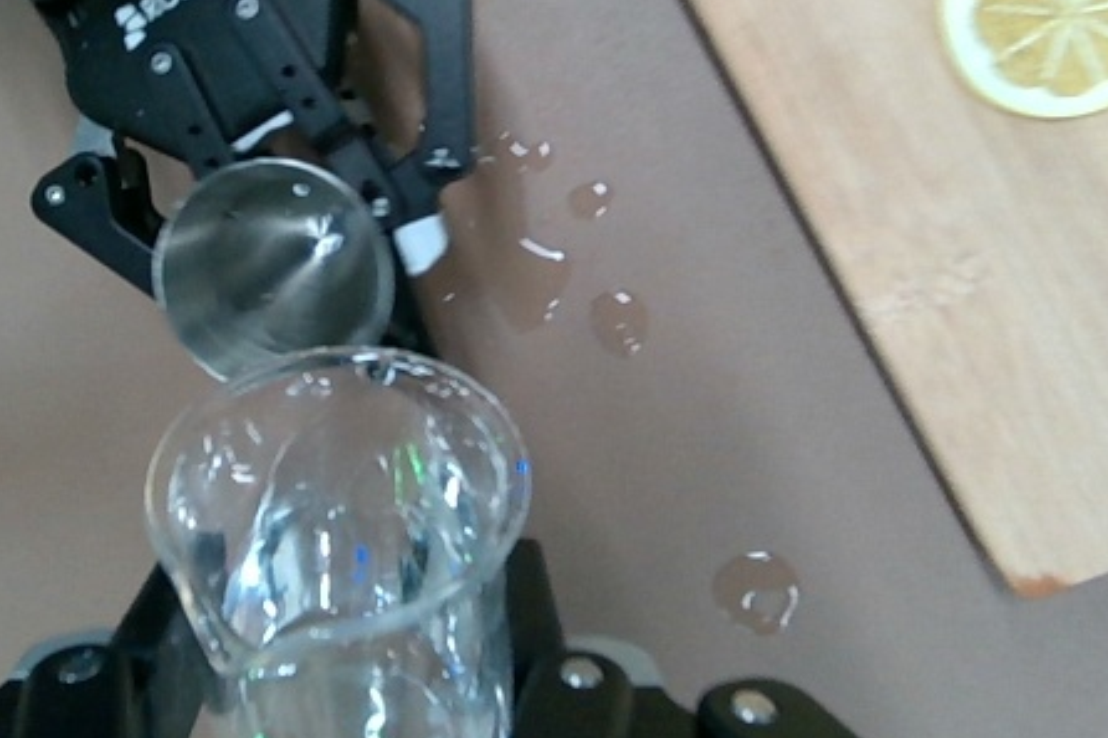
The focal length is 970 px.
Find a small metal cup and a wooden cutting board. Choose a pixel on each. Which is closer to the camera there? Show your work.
Small metal cup: at (272, 259), depth ≈ 20.5 cm
Wooden cutting board: at (1022, 262), depth ≈ 26.5 cm
Depths: 20.5 < 26.5
Answer: small metal cup
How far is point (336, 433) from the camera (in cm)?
15.3
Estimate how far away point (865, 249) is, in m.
0.275
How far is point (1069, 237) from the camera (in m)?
0.262
